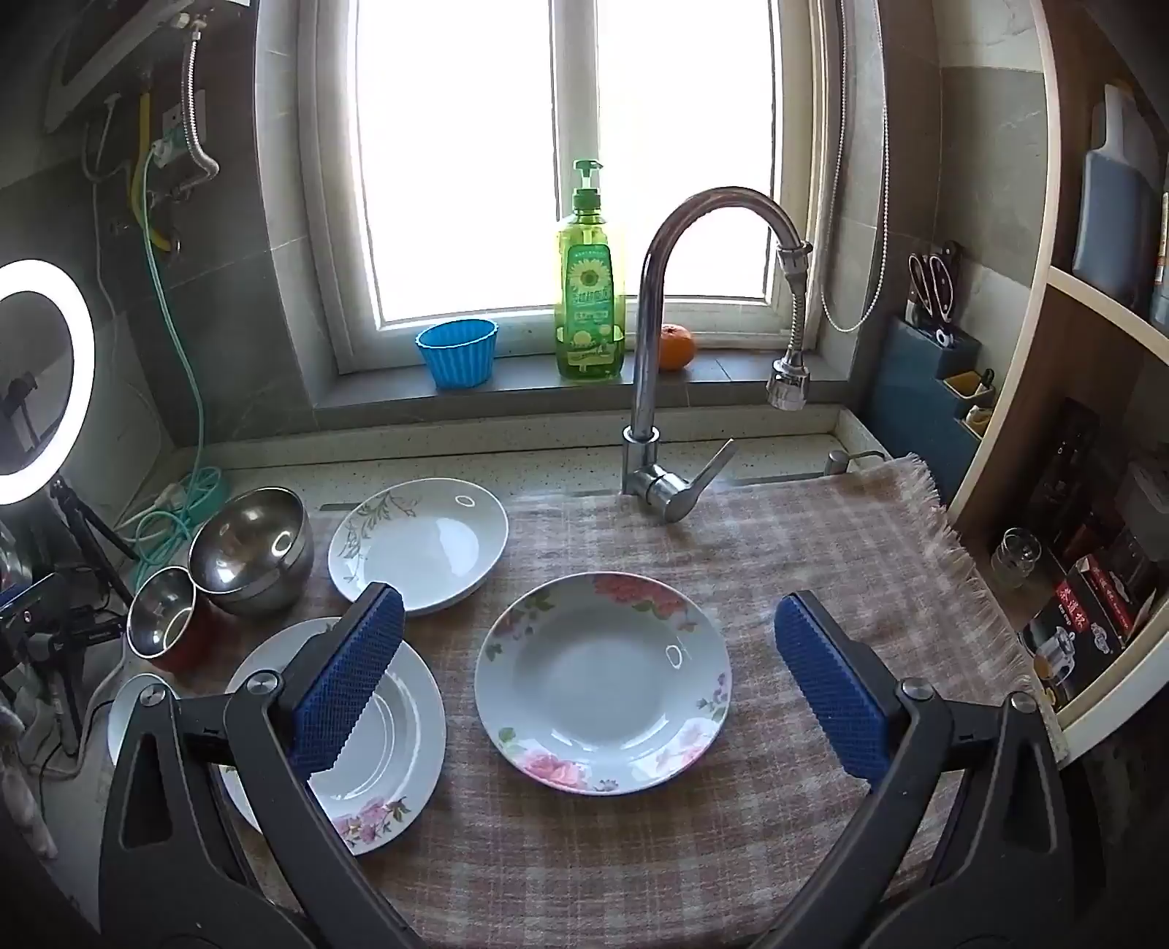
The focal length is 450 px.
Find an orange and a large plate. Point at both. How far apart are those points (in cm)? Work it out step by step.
Orange: at (679, 347), depth ≈ 58.7 cm
Large plate: at (432, 539), depth ≈ 43.7 cm
Gap in the image plane ≈ 36.7 cm
Depth gap = 58.7 - 43.7 = 15.0 cm
Distance = √(gap in the image plane² + depth gap²) = √(36.7² + 15.0²) = 39.6 cm
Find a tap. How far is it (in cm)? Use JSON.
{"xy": [671, 496], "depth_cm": 42.5}
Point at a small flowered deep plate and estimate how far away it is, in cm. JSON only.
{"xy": [603, 677], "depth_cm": 31.9}
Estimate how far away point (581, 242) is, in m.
0.490
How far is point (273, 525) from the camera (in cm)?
37.9
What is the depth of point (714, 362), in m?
0.646
